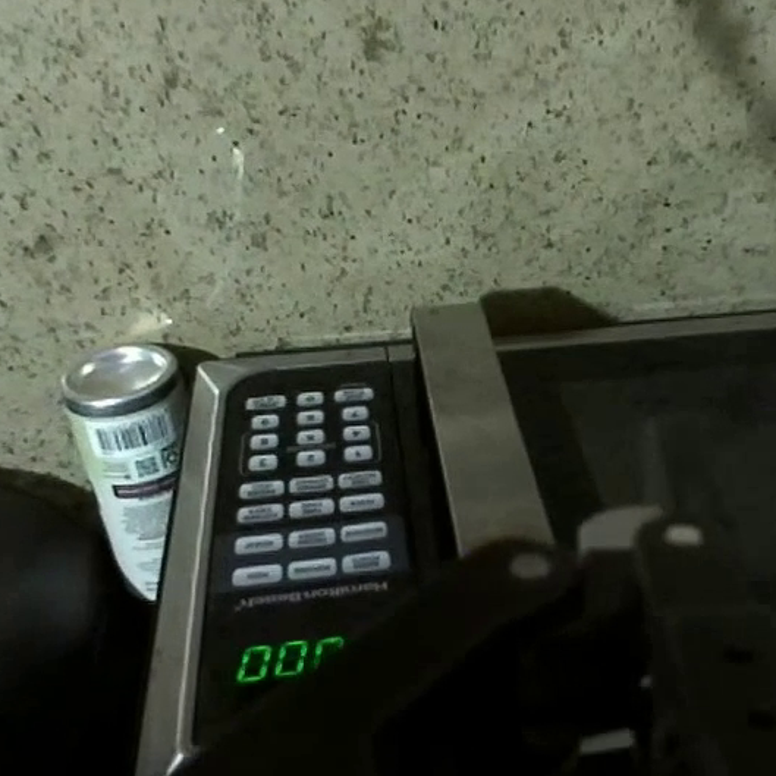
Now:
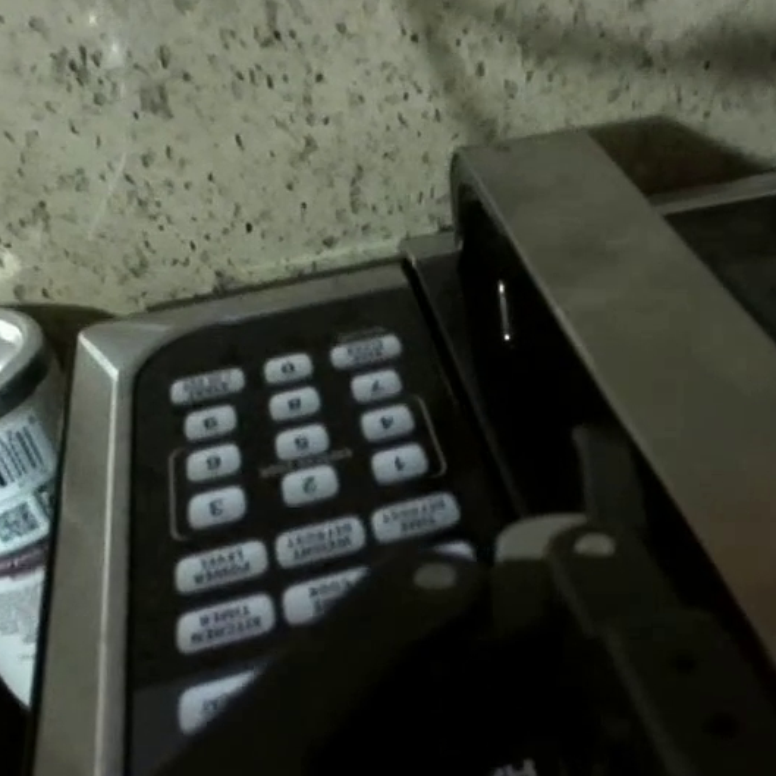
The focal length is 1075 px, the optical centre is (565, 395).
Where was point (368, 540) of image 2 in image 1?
[335, 487]
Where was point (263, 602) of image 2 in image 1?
[278, 506]
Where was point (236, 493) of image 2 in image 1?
[273, 457]
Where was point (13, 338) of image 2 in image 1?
[161, 363]
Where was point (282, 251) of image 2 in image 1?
[319, 330]
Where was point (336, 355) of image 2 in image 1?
[337, 395]
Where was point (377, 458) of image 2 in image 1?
[347, 449]
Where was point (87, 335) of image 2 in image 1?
[202, 367]
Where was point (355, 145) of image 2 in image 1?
[370, 275]
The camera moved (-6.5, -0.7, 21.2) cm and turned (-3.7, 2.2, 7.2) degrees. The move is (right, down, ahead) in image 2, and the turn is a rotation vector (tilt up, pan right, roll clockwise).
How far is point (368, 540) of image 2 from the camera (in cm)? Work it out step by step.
Match in image 1: (335, 487)
Lens distortion: small
With the camera's turn undone = (335, 487) rotated by (3.7, -2.2, -7.2) degrees = (302, 449)
Parallax in y = 449 - 540 = -91 px
Pixels from centre = 449 - 395 = 54 px
Depth = (focal length · move down - pixels from centre · move ahead) / parallax = (1075 · (-0.7) - 54 · 21.2) / (-91) = (-752.5 - 1144.8) / (-91) = -1897.3 / (-91) = 20.8 cm
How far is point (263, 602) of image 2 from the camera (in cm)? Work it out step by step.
Match in image 1: (278, 506)
Lens distortion: small
With the camera's turn undone = (278, 506) rotated by (3.7, -2.2, -7.2) degrees = (247, 475)
Parallax in y = 475 - 602 = -127 px
Pixels from centre = 475 - 395 = 80 px
Depth = (focal length · move down - pixels from centre · move ahead) / parallax = (1075 · (-0.7) - 80 · 21.2) / (-127) = (-752.5 - 1696) / (-127) = -2448.5 / (-127) = 19.3 cm
